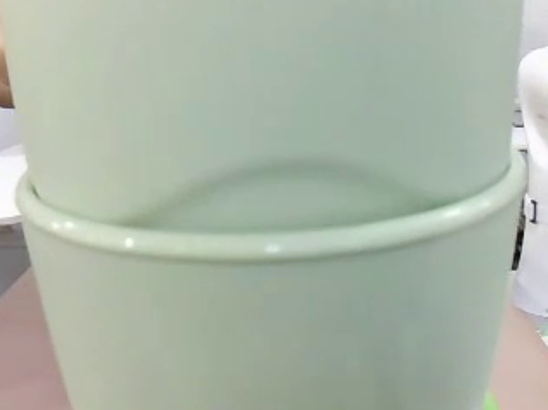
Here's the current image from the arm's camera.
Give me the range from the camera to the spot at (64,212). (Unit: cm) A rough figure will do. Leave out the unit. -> 8
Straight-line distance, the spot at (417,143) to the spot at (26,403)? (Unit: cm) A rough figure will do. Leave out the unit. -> 52
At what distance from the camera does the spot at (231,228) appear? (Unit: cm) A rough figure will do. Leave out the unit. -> 7
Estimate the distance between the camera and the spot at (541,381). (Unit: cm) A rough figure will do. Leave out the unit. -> 50
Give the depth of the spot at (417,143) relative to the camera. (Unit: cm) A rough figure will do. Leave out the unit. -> 7
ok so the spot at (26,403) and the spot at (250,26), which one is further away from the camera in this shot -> spot at (26,403)
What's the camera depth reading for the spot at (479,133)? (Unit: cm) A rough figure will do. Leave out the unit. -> 7
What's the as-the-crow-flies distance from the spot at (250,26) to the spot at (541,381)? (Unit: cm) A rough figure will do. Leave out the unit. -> 53
